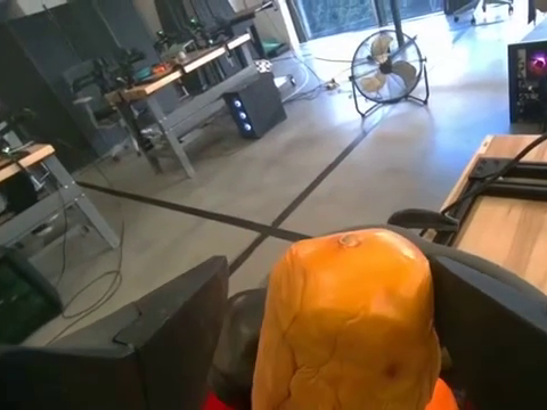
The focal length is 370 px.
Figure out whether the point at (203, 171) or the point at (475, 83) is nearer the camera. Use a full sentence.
Between the point at (475, 83) and the point at (203, 171), the lens is nearest to the point at (475, 83).
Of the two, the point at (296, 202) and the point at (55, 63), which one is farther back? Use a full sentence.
Comparing the point at (55, 63) and the point at (296, 202), the more distant object is the point at (55, 63).
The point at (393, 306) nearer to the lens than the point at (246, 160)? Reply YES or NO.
YES.
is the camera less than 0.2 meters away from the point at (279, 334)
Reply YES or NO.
YES.
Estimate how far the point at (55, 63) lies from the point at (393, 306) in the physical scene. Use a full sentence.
The straight-line distance between the point at (393, 306) and the point at (55, 63) is 4.69 meters.
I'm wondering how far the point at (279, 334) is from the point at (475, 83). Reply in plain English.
Straight-line distance, the point at (475, 83) to the point at (279, 334): 3.30 meters.
